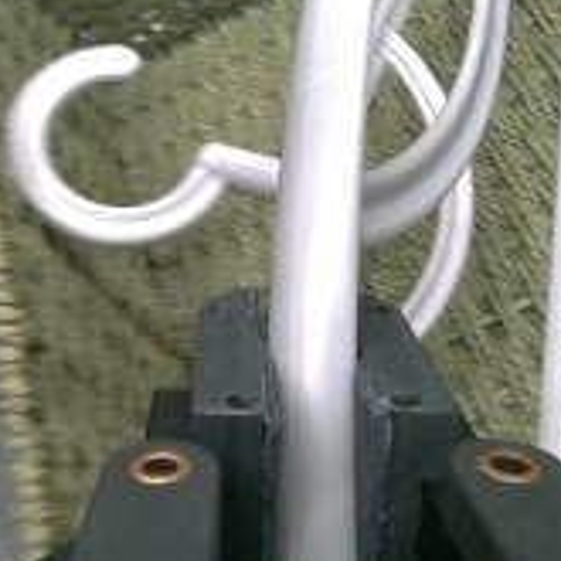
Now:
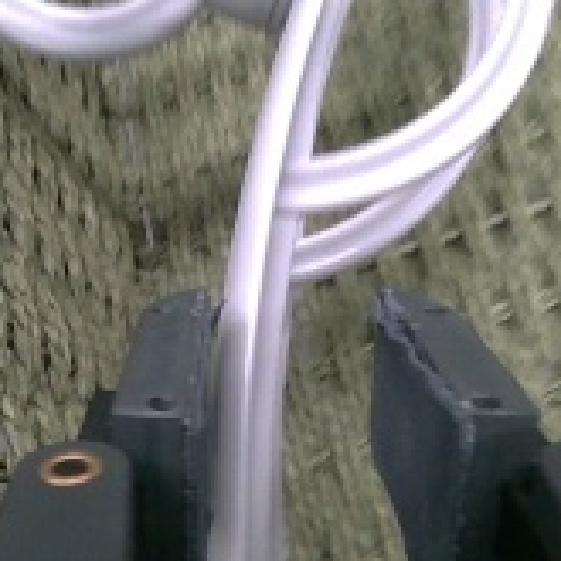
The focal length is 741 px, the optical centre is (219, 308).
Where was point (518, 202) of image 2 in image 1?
[503, 303]
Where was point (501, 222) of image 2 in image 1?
[493, 322]
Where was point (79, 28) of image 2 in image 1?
[130, 219]
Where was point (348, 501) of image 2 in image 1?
out of view
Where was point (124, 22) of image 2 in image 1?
[165, 211]
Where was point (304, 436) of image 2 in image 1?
hidden
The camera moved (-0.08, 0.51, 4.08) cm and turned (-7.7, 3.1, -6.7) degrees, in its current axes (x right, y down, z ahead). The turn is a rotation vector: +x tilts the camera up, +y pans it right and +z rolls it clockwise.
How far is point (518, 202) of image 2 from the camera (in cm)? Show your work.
In image 1: (503, 303)
Lens distortion: small
Corrected for the turn = (503, 303) rotated by (7.7, -3.1, 6.7) degrees = (464, 235)
Parallax in x = 464 - 518 = -54 px
Pixels from centre = 464 - 219 = 245 px
Depth = (focal length * move right - pixels from centre * move ahead) / parallax = (741 * (-0.08) - 245 * 4.08) / (-54) = (-59.28 - 999.6) / (-54) = -1058.88 / (-54) = 19.6 cm
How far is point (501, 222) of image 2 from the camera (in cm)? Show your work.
In image 1: (493, 322)
Lens distortion: small
Corrected for the turn = (493, 322) rotated by (7.7, -3.1, 6.7) degrees = (452, 252)
Parallax in x = 452 - 501 = -49 px
Pixels from centre = 452 - 219 = 233 px
Depth = (focal length * move right - pixels from centre * move ahead) / parallax = (741 * (-0.08) - 233 * 4.08) / (-49) = (-59.28 - 950.64) / (-49) = -1009.92 / (-49) = 20.6 cm
